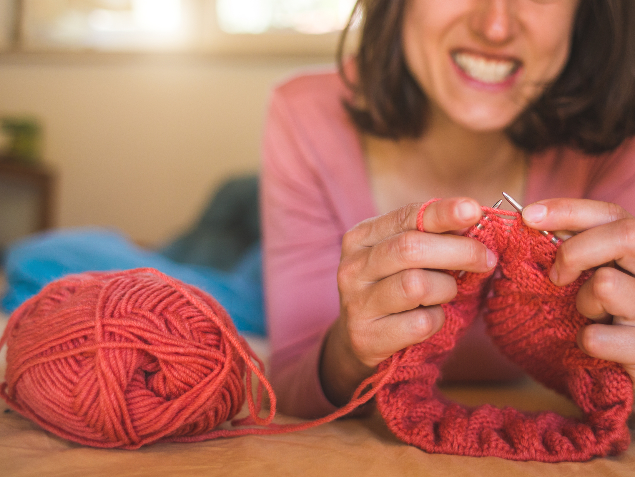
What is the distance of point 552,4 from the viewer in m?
0.67

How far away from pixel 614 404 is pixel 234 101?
2.21m

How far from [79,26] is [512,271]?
2.53 m

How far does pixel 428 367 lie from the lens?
52cm

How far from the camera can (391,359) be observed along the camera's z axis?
49 cm

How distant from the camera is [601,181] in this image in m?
0.77

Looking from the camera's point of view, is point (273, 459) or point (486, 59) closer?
point (273, 459)

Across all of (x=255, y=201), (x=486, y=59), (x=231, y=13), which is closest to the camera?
(x=486, y=59)

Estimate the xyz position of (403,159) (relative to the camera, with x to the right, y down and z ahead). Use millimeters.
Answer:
(132, -122, 858)

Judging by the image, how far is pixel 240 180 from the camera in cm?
209

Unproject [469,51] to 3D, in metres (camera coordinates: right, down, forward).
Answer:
(0.19, -0.24, 0.70)

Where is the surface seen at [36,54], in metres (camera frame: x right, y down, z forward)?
(-1.27, -0.83, 2.51)

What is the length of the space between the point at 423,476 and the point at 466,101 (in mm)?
472

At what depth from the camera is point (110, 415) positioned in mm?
437

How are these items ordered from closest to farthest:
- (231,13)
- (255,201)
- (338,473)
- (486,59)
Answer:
(338,473), (486,59), (255,201), (231,13)

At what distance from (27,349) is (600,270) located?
468mm

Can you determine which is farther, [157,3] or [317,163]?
[157,3]

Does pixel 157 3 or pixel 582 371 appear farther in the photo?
pixel 157 3

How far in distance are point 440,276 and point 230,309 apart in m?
0.83

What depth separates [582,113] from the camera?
769mm

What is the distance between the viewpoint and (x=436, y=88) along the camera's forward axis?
73 centimetres

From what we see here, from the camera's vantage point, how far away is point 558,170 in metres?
0.84

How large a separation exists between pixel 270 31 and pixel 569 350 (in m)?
2.16
